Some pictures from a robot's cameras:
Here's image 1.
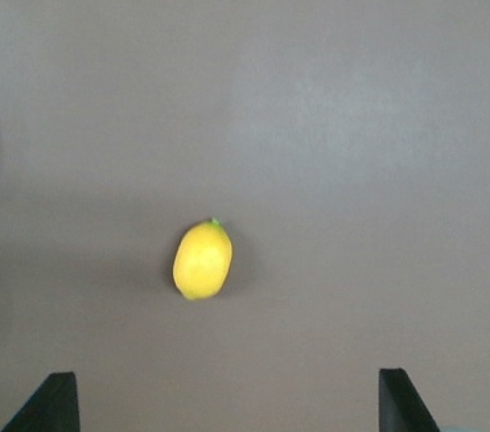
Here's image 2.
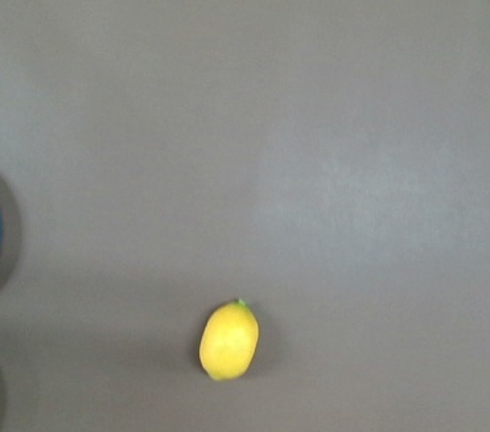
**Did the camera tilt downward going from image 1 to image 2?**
no

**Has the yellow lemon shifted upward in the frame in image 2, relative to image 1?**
no

